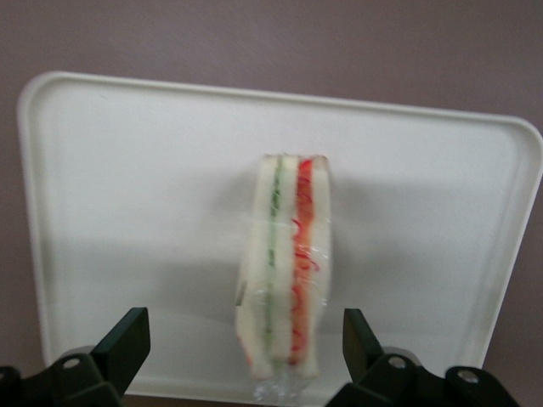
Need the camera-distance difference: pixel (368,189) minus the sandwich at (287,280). 66 mm
